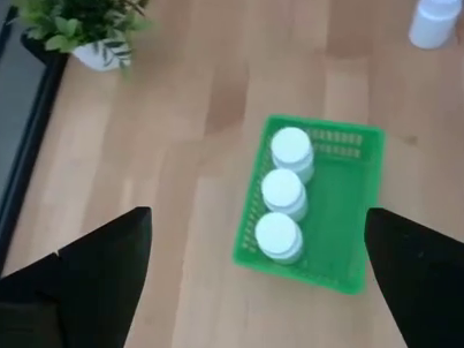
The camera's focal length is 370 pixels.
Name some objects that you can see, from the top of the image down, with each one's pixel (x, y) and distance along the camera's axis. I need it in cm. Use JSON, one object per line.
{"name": "white bottle", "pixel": [291, 149], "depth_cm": 34.7}
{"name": "green plastic basket", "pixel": [349, 158], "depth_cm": 39.3}
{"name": "white bottle", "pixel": [282, 191], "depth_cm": 33.5}
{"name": "white bottle", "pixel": [278, 235], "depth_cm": 32.3}

